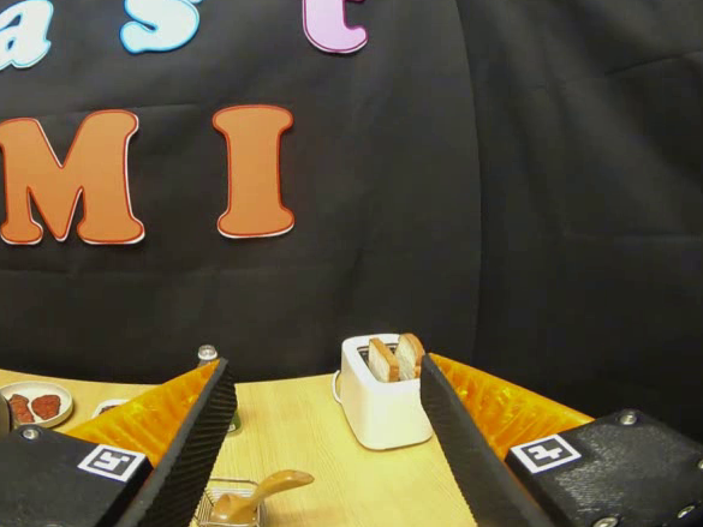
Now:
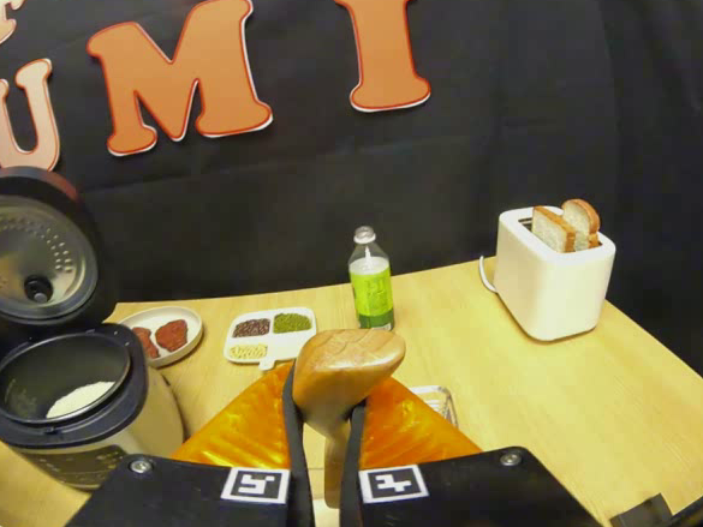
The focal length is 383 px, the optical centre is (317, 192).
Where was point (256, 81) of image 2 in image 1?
[133, 198]
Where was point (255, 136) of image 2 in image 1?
[128, 248]
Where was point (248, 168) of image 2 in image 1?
[119, 275]
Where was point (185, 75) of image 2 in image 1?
[72, 181]
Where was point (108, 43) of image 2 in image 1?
[11, 135]
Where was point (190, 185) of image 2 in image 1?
[69, 281]
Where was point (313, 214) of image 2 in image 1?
[176, 322]
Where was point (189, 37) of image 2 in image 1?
[79, 145]
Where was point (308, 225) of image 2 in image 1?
[171, 331]
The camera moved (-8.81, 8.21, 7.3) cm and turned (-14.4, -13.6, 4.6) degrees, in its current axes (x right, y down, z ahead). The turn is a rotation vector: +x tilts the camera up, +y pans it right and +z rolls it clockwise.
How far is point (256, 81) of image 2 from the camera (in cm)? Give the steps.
Same point in image 1: (133, 198)
Lens distortion: too large to triangulate
Depth by eye ~ 70.5 cm
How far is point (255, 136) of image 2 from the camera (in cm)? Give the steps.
Same point in image 1: (128, 248)
Lens distortion: too large to triangulate
Depth by eye ~ 73.7 cm
